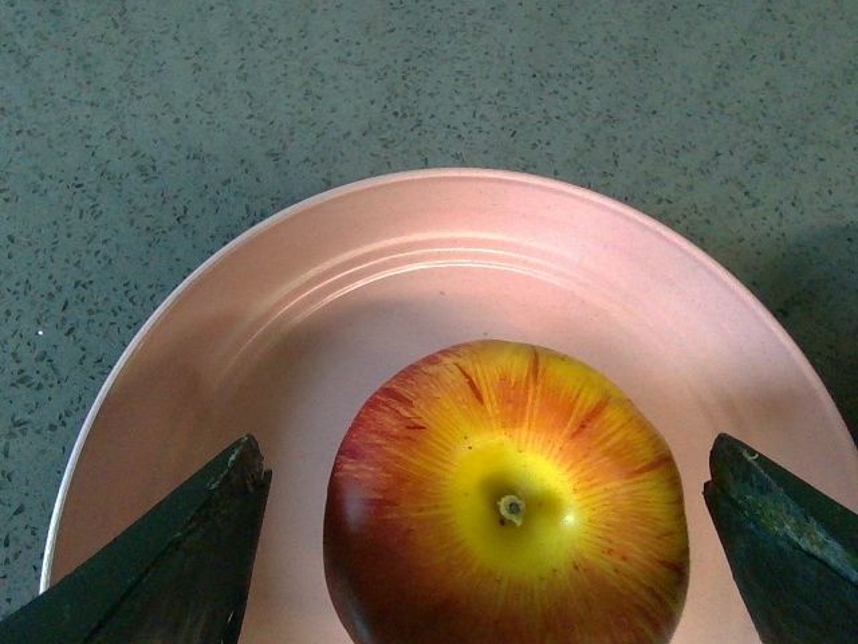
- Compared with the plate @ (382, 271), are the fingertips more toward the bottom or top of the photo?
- bottom
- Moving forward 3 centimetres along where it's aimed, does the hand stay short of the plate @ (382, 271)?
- yes
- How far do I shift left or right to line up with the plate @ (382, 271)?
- 2.3 centimetres left
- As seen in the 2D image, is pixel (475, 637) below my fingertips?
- yes
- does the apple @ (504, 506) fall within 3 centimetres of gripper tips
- yes
